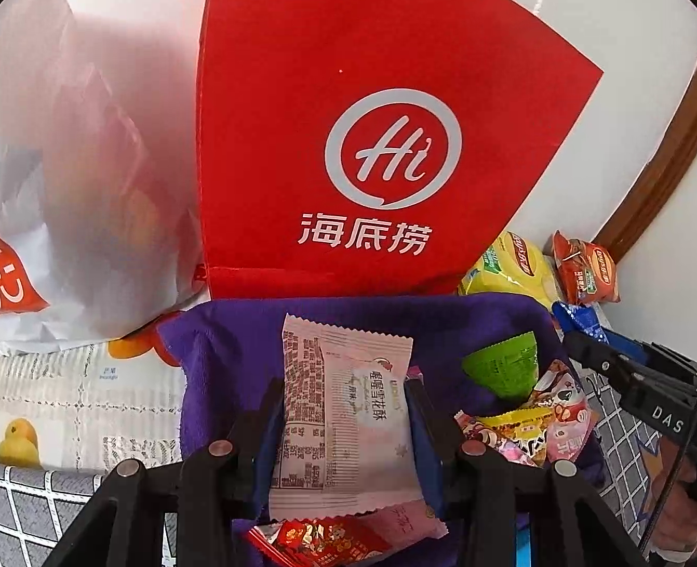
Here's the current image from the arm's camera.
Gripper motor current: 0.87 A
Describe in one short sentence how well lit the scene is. The scene is brightly and clearly lit.
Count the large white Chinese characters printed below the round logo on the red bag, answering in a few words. Three characters
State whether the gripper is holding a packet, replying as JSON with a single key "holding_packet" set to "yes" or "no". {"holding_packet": "yes"}
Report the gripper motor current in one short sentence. The gripper motor current is 0.87 A.
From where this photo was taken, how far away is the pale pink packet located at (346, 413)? 3.8 inches
